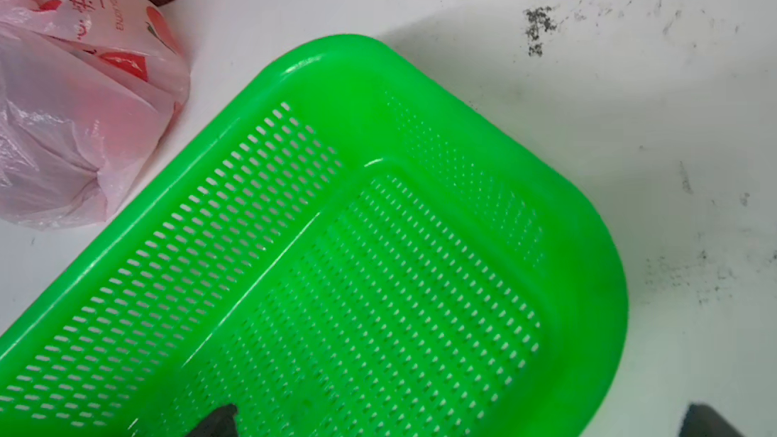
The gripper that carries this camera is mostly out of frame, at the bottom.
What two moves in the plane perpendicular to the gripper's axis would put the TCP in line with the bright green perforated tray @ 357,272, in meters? left: 0.075 meters / down: 0.130 meters
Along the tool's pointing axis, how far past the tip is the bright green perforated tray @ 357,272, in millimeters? around 206 millimeters
